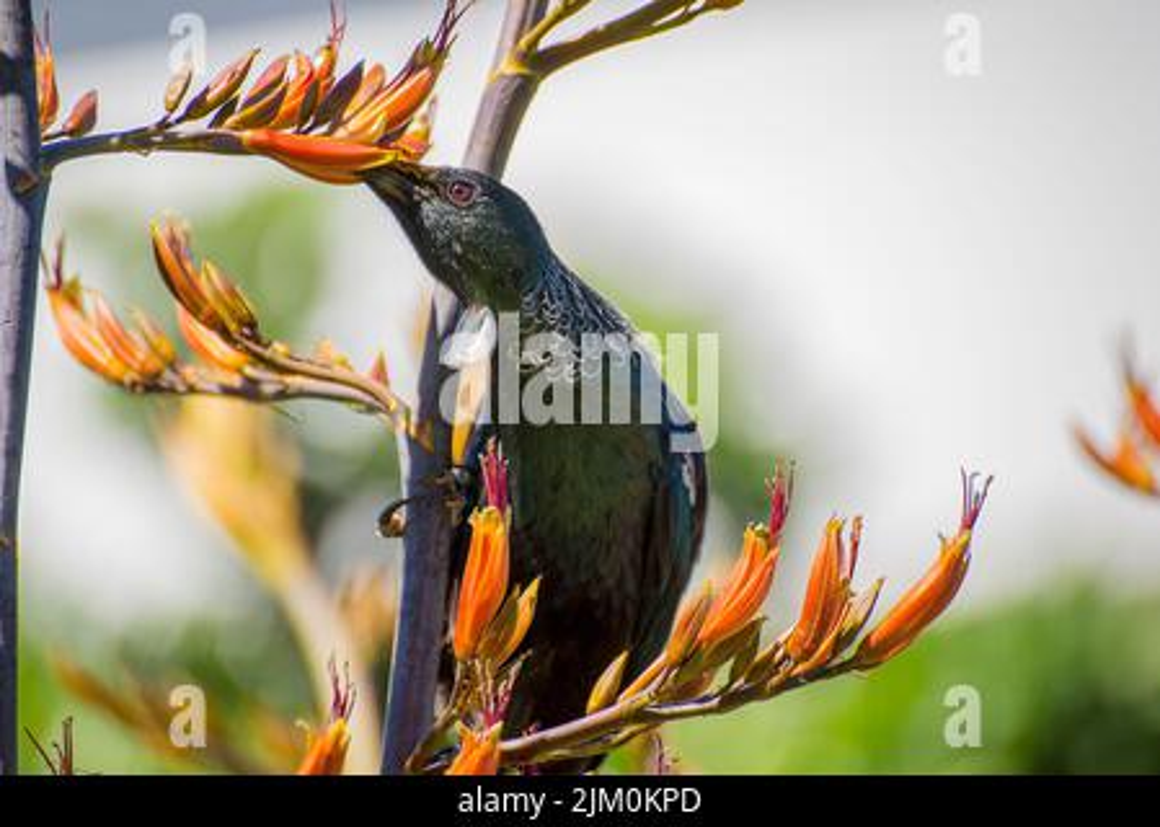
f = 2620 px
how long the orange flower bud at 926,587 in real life around 0.051 m
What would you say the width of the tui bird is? around 0.071 m
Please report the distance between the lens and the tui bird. around 0.820 m
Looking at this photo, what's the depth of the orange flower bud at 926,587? around 0.606 m
